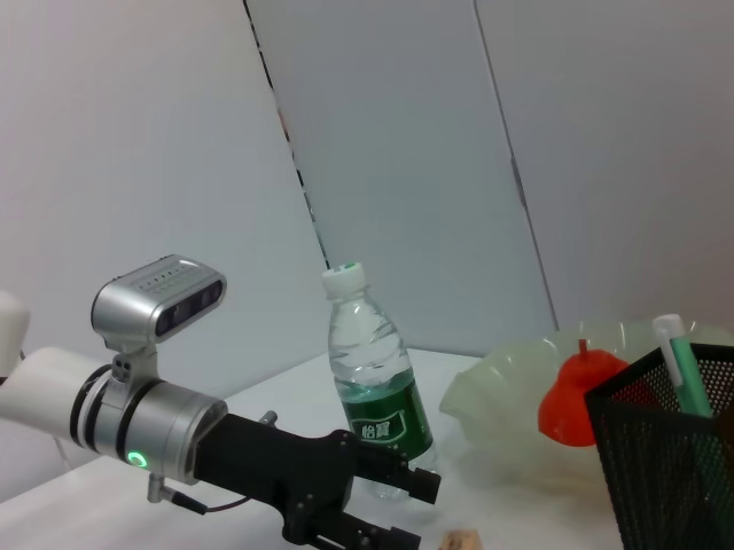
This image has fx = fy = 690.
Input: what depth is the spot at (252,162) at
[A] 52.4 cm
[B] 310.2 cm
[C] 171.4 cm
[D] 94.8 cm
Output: [D] 94.8 cm
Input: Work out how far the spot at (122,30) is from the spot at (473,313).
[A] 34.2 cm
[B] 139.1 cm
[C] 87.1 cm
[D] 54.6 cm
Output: [D] 54.6 cm
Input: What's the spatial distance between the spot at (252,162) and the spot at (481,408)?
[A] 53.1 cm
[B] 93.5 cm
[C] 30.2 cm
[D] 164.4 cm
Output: [A] 53.1 cm
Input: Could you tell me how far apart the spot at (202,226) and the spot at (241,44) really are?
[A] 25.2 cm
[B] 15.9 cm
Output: [A] 25.2 cm
